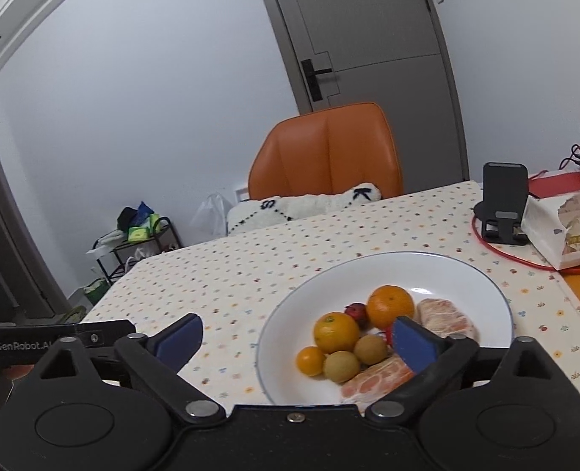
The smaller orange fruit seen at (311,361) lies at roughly 24.1 centimetres from the camera.
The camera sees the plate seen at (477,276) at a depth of 24.1 centimetres.
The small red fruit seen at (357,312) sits 27.3 centimetres from the camera.
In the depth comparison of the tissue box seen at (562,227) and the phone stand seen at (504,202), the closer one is the tissue box.
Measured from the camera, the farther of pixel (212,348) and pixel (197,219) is pixel (197,219).
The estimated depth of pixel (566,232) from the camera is 21.7 centimetres.
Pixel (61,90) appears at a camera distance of 165.8 centimetres.
